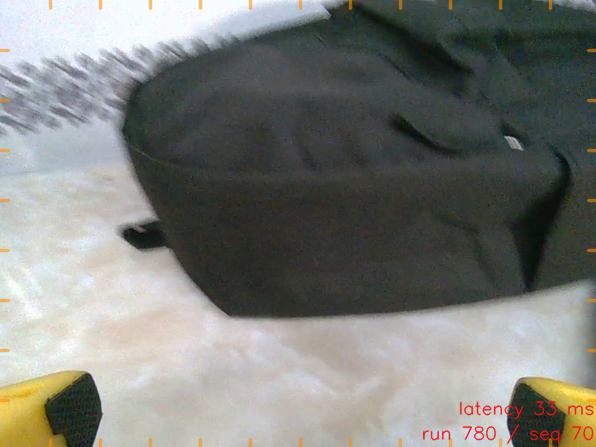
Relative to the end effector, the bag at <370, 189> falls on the right.
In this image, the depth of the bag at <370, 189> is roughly 6.8 inches.
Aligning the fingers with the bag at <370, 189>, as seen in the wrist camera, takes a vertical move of 0.7 inches up.
